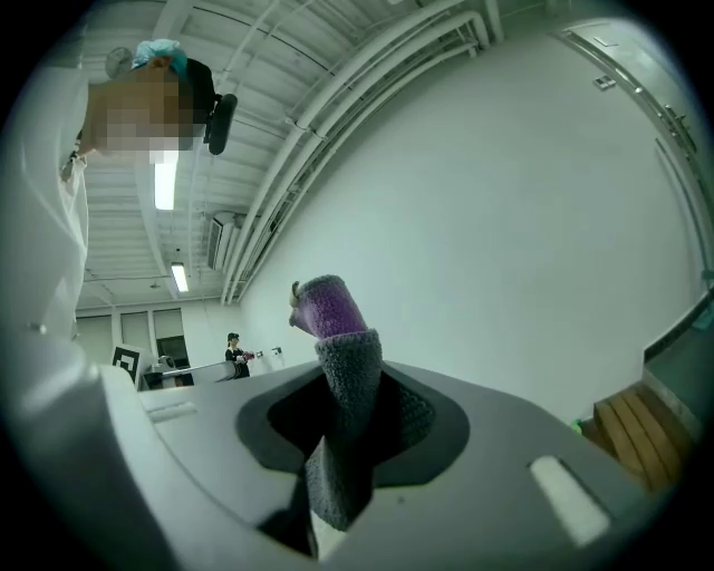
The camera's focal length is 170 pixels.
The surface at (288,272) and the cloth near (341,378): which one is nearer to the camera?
The cloth near (341,378).
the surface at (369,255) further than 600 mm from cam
Yes.
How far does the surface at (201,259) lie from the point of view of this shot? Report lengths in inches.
92.1 in.
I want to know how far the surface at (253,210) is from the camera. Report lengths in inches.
62.9 in.
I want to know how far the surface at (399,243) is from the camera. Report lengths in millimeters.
1096 mm.
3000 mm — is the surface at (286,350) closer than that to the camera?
Yes.
